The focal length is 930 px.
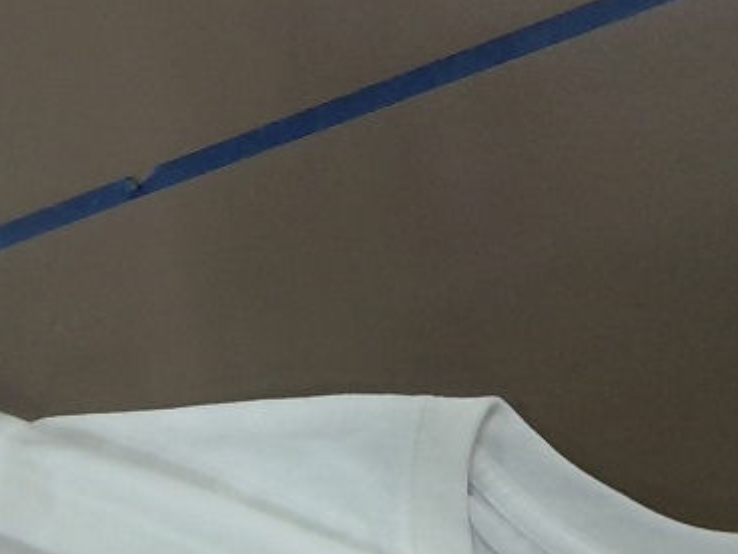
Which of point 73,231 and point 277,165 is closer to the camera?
point 277,165

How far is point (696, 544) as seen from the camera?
0.283 meters

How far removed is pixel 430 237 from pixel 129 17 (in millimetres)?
160

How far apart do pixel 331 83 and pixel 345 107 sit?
0.012 metres

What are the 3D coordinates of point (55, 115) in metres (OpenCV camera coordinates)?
(-0.127, -0.066, 0.391)

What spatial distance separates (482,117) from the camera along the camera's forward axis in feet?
1.069

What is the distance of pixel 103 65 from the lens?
1.265 feet

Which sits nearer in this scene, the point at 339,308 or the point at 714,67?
the point at 714,67

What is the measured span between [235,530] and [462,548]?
8.1cm

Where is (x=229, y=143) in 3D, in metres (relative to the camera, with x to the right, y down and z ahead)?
(-0.053, -0.051, 0.360)

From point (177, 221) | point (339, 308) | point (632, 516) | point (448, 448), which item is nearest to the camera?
point (632, 516)

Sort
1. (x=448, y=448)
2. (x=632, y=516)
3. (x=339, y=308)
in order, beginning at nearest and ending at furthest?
(x=632, y=516)
(x=448, y=448)
(x=339, y=308)

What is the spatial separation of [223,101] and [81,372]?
11.6 cm

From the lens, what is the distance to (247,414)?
0.340 m

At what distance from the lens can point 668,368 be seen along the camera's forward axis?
29.3cm

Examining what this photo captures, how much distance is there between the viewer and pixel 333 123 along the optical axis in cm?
34.6

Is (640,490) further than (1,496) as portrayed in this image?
No

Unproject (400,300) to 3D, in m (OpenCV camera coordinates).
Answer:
(0.011, 0.008, 0.329)

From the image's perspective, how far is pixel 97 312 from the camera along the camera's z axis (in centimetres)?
37.1

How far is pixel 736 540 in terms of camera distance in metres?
0.279

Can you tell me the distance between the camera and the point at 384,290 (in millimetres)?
331

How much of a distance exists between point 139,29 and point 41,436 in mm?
162

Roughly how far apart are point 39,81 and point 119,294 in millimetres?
100
